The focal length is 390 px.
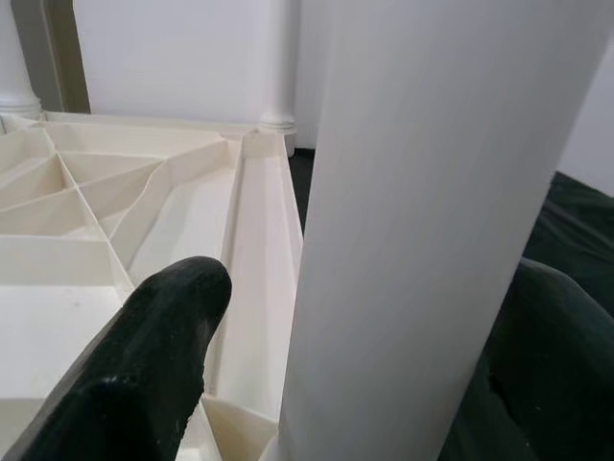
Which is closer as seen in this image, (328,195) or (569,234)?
(328,195)

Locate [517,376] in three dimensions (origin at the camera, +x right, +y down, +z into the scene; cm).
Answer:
(3.9, 2.8, 7.1)

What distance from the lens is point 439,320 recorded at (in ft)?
0.207

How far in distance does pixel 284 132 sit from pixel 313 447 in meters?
0.494

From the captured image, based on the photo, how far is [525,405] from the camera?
69 mm

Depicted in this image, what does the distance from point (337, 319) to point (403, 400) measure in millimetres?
20

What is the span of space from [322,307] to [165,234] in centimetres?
26.1

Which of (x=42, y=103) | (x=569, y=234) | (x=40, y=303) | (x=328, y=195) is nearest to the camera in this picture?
(x=328, y=195)

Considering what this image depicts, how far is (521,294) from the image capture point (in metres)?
0.071

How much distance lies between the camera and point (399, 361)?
0.214ft

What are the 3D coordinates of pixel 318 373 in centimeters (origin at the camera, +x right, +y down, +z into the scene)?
(0.2, 2.7, 7.0)

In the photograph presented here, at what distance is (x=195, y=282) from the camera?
81 millimetres

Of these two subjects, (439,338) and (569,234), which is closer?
(439,338)

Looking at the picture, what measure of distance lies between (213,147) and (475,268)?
16.57 inches

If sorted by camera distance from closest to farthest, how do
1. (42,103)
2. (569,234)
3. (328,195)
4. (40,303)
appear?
(328,195), (40,303), (569,234), (42,103)

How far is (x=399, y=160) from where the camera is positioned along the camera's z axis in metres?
0.055

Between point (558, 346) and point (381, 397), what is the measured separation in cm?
3.0

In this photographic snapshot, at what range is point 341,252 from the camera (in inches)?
2.39

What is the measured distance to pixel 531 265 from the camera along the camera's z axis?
2.95 inches

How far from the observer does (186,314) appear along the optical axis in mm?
73

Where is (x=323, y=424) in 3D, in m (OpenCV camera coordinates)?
(0.003, 0.038, 0.074)

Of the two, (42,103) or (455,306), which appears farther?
(42,103)

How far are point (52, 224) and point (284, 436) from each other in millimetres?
273
